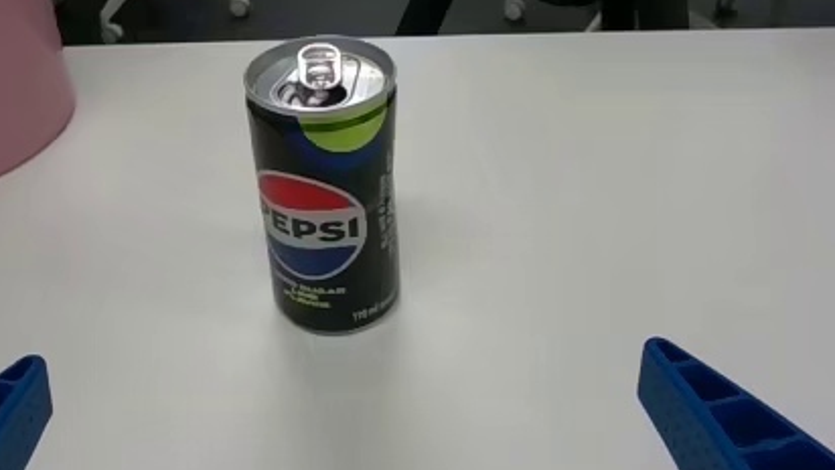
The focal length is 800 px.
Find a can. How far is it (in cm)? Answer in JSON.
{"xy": [321, 181], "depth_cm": 26.6}
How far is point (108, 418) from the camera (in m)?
0.283
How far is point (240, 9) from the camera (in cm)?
249.3
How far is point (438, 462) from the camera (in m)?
0.260
